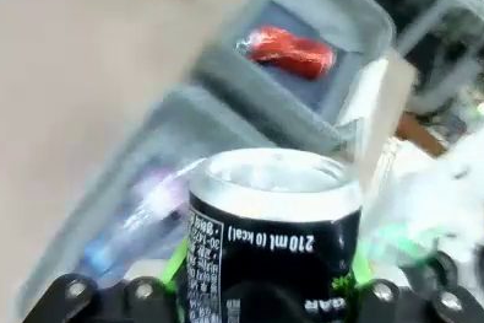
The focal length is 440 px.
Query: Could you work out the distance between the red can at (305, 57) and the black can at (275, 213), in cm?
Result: approximately 55.0 cm
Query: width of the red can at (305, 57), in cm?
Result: approximately 5.3 cm
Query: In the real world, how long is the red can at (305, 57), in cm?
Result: approximately 13.0 cm
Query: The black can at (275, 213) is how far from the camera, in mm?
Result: approximately 106 mm
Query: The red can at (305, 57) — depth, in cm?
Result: approximately 63.5 cm
